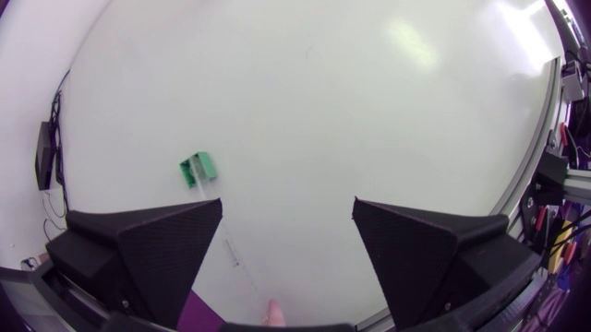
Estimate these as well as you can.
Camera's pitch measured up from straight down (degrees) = 9
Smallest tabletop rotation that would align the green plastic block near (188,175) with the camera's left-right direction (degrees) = 70
